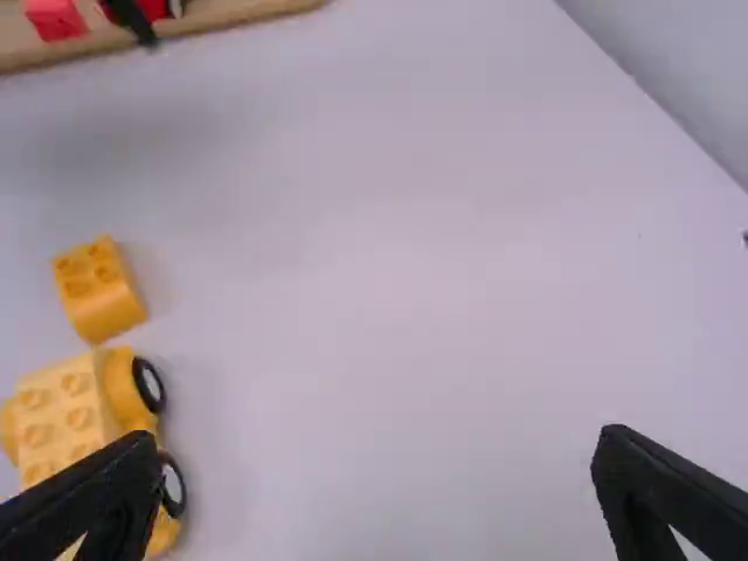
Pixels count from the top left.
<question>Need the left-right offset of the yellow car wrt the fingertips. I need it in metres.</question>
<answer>0.123 to the left</answer>
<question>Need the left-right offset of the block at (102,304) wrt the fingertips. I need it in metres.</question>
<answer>0.142 to the left</answer>
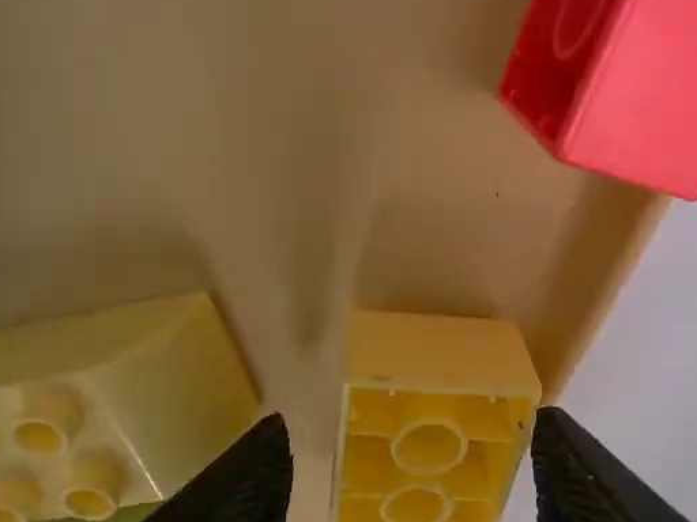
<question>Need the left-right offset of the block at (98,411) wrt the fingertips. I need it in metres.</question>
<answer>0.052 to the left</answer>
